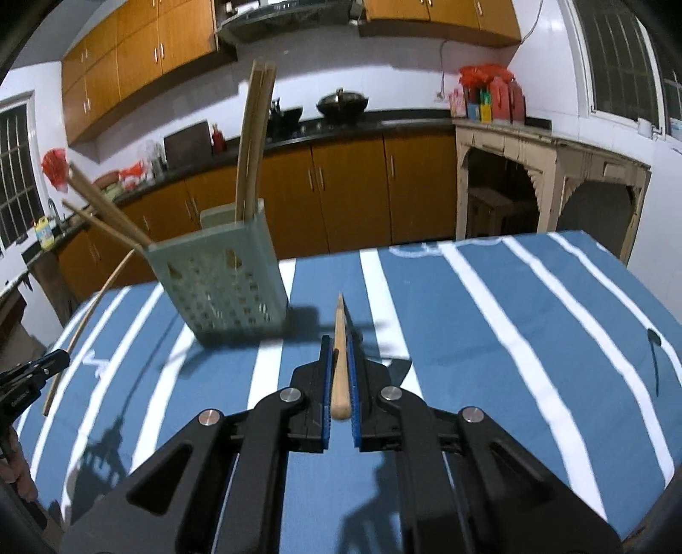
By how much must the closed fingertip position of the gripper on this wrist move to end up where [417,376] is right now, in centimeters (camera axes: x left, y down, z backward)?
(-7.1, 5.8, -9.9)

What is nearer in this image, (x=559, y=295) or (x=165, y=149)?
(x=559, y=295)

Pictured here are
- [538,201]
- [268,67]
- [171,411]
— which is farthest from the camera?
[538,201]

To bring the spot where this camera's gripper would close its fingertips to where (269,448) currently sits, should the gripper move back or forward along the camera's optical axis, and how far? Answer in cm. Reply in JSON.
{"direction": "back", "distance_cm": 7.4}

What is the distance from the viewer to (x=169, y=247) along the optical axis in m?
0.21

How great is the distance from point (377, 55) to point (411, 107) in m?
0.48

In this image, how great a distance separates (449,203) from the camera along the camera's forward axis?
1.44 metres

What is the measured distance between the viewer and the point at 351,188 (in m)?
1.39

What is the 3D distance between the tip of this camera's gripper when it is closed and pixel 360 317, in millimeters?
182

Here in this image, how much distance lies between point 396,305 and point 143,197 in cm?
174.3

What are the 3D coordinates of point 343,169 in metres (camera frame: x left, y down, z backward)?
(-0.013, -0.570, -1.322)

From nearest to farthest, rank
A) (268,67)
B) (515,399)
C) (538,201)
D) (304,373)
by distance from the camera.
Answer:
(304,373), (268,67), (515,399), (538,201)

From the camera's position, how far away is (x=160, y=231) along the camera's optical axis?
56.23 inches

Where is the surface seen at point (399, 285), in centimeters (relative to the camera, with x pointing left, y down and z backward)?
(-7.9, 1.2, -35.0)

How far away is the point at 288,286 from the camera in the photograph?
0.38 meters

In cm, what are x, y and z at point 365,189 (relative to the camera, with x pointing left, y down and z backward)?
(-13.6, -47.9, -139.2)

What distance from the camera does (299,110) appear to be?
1.34m

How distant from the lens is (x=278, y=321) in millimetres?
282

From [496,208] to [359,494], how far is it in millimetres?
1177

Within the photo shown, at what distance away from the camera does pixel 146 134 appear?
4.977 ft

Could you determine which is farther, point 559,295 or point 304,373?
point 559,295

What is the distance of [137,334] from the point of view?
323 mm

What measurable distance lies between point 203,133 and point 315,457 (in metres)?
2.12

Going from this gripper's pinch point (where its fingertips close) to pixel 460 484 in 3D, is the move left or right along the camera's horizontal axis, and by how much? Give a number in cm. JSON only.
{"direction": "right", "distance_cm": 3.2}

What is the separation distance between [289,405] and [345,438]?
14.9 centimetres

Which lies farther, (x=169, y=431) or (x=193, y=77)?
(x=193, y=77)

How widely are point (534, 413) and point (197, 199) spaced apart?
1660 mm
